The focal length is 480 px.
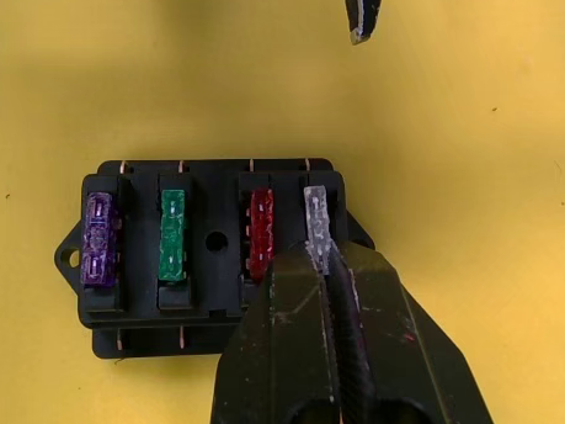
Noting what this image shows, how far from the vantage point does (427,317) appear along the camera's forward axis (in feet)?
0.230

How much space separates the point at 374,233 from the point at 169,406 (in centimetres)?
7.2

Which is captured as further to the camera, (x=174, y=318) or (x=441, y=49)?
(x=441, y=49)

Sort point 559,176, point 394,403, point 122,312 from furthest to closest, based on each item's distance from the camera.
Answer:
point 559,176 → point 122,312 → point 394,403

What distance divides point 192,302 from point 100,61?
78mm

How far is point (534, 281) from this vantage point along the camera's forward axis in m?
0.132

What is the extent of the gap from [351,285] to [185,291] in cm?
4.7

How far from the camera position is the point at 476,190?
0.457 feet

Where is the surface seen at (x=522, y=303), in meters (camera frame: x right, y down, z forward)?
(0.065, 0.025, 0.131)

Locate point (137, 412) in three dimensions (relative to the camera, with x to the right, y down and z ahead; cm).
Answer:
(-3.8, 5.3, 12.6)

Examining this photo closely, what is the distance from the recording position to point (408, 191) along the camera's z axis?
139mm

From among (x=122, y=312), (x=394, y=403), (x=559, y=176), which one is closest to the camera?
(x=394, y=403)

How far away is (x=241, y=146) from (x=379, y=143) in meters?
0.040

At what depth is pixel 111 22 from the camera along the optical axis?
0.469ft

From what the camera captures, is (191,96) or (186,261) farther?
(191,96)

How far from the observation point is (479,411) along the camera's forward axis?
60 mm

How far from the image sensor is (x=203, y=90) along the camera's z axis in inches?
5.54

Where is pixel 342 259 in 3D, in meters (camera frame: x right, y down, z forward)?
(0.011, 0.008, 0.086)

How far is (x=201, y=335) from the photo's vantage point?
123 millimetres

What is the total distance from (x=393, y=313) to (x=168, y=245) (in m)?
0.058

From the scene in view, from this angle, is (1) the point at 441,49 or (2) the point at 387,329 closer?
(2) the point at 387,329

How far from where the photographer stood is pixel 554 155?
0.140m
